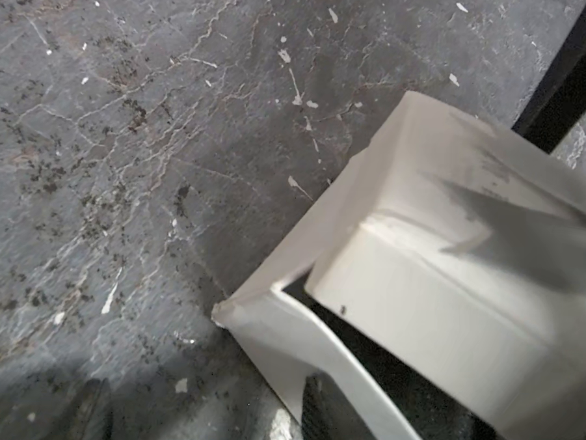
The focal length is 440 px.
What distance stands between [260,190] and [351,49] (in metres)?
0.079

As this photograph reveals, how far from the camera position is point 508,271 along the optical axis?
0.090m

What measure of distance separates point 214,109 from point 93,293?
66 millimetres

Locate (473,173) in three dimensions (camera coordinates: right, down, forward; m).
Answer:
(0.038, -0.010, 0.104)

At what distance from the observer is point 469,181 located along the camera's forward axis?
101 millimetres

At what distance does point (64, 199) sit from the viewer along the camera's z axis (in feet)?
0.343

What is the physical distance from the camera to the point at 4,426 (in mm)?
86

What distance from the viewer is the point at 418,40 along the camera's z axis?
0.203 m

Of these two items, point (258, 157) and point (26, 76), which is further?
point (258, 157)

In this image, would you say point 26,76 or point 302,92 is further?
point 302,92

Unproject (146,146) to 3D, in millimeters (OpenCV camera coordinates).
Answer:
(-43, -20, 121)

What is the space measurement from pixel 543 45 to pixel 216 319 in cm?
23.5

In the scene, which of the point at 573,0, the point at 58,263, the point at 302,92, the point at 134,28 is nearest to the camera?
the point at 58,263

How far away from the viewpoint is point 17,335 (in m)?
0.091

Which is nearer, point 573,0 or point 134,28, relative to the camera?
point 134,28

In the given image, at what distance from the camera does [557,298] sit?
9.2cm

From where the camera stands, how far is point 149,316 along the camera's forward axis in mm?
108

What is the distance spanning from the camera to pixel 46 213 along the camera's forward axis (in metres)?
0.101

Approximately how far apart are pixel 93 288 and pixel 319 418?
0.188ft

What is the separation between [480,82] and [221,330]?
0.166 m

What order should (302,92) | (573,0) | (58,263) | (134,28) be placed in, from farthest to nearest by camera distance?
(573,0) → (302,92) → (134,28) → (58,263)

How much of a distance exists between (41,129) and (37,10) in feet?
0.127

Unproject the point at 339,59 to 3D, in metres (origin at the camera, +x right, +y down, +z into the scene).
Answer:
(0.018, -0.060, 0.174)
